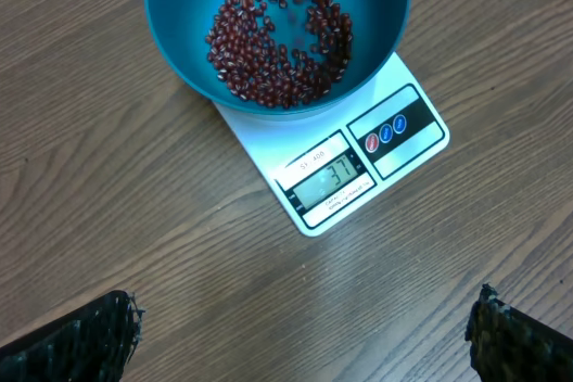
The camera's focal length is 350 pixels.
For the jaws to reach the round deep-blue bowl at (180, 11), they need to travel 9 cm to the left, 8 cm up and 21 cm forward.
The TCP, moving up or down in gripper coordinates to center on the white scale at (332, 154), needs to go 3 cm down.
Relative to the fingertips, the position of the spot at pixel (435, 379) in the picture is lower.
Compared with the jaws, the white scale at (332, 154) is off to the right.
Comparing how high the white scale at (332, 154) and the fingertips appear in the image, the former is higher.
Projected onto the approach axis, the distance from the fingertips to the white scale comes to 20 cm.
